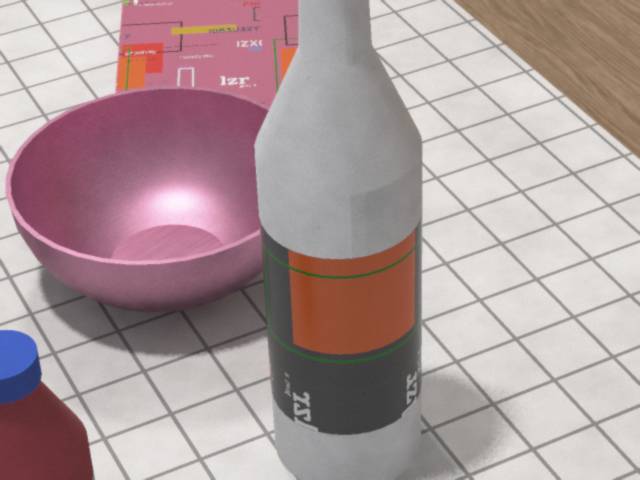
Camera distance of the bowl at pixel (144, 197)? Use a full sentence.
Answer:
The estimated depth of the bowl at pixel (144, 197) from the camera is 1025 millimetres.
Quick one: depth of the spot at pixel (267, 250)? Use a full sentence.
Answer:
The distance between the lens and the spot at pixel (267, 250) is 776 millimetres.
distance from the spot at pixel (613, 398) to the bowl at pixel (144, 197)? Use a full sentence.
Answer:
The distance separating the spot at pixel (613, 398) and the bowl at pixel (144, 197) is roughly 315 millimetres.
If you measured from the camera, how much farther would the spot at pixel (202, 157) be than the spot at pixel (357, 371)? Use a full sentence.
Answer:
How much farther the spot at pixel (202, 157) is than the spot at pixel (357, 371) from the camera: 233 millimetres.
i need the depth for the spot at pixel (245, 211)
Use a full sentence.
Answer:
The spot at pixel (245, 211) is at a depth of 1008 millimetres.
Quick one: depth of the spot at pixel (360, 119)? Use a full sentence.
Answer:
The spot at pixel (360, 119) is at a depth of 723 millimetres.
